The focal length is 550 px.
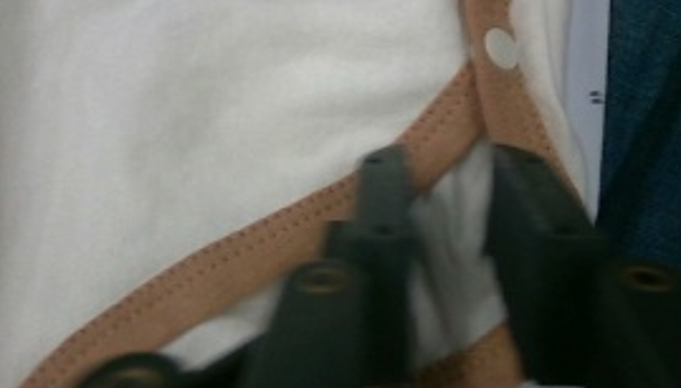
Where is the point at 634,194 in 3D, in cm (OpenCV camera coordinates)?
(9.7, 0.0, 17.2)

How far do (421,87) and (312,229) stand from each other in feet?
0.105

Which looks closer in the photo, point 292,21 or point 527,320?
point 527,320

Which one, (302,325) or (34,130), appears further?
(34,130)

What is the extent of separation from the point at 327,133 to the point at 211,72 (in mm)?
24

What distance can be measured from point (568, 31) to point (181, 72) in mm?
72

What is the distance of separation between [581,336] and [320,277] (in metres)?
0.036

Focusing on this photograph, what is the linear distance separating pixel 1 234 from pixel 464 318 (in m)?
0.080

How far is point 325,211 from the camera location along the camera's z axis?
0.095 metres

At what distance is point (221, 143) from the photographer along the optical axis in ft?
0.331

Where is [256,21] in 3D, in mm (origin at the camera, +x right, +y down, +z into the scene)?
(-15, -32, 102)

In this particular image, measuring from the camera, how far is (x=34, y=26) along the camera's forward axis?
10.4 cm

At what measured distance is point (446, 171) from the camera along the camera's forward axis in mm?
96

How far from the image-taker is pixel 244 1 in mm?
102

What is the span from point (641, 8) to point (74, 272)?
18.1cm

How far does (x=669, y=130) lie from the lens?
169 millimetres

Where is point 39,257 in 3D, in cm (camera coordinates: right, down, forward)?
(-5.0, 1.0, 10.0)

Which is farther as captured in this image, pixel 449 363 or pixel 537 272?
pixel 449 363

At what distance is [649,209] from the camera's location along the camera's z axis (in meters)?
0.168

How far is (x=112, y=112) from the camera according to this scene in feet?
0.331

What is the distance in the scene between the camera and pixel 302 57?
101mm
